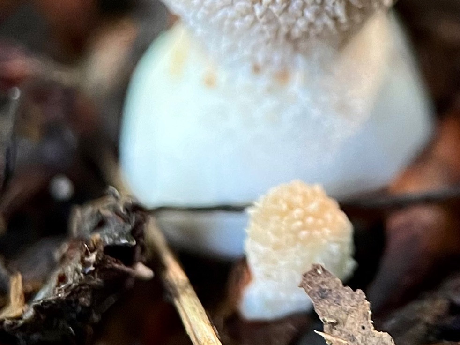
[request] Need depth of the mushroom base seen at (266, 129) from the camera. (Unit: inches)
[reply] 4.0
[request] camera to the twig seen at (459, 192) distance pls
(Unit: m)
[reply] 0.100
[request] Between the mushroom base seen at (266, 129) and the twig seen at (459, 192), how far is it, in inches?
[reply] 0.7
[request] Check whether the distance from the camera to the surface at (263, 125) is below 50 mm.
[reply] nope
